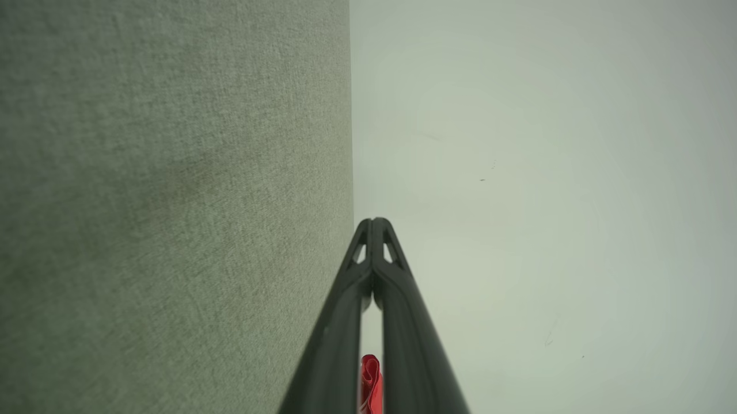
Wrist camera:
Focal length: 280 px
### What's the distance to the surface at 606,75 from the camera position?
0.369 meters

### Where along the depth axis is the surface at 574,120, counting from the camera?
0.396 meters

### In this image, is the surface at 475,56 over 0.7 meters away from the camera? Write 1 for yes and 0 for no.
0

